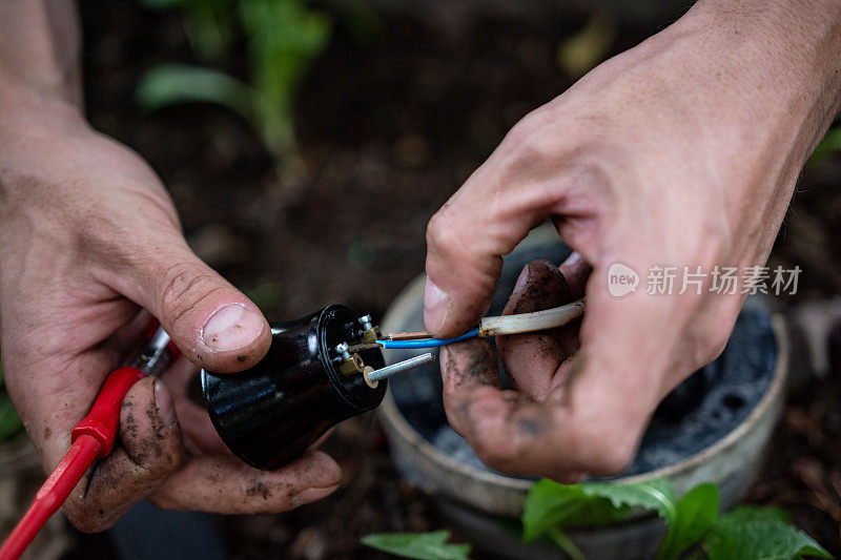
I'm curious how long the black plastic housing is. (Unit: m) Around 0.055 meters
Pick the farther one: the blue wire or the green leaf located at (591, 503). The green leaf
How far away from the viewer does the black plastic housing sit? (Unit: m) Around 0.262 meters
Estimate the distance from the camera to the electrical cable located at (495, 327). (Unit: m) Around 0.259 meters
